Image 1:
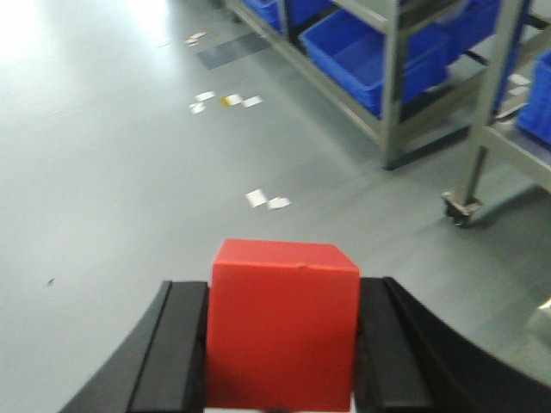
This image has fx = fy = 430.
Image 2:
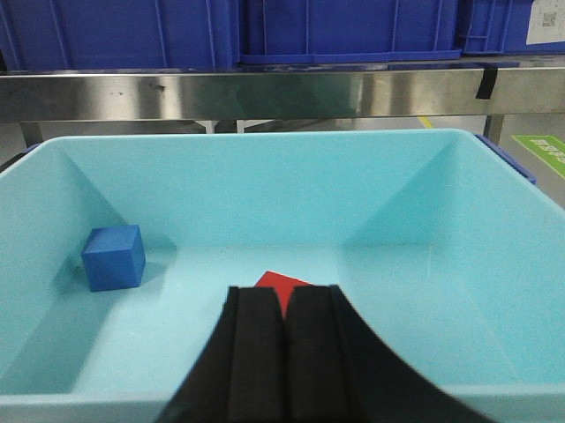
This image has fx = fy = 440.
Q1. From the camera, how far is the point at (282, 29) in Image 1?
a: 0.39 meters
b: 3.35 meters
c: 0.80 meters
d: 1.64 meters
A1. d

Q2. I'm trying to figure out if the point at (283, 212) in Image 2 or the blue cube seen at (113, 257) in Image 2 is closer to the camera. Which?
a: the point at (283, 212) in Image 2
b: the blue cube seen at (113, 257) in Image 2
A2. b

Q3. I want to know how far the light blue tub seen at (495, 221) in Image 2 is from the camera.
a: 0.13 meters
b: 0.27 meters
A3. b

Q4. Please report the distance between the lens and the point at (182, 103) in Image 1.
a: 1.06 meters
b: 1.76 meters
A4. b

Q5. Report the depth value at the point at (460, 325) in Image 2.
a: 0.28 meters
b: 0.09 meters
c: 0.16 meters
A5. a

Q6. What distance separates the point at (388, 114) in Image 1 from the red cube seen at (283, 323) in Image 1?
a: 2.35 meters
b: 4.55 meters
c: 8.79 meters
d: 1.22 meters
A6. d

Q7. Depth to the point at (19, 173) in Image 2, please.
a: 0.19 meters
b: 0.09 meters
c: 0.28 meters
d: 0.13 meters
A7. c

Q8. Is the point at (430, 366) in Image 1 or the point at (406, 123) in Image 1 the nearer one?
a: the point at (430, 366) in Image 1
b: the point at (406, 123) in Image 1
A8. a

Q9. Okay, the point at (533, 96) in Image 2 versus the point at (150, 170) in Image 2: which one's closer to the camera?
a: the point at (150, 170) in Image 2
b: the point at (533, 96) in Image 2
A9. a

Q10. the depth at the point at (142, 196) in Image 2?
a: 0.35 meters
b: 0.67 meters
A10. a

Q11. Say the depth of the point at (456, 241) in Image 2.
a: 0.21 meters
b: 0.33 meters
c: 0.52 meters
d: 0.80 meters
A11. b

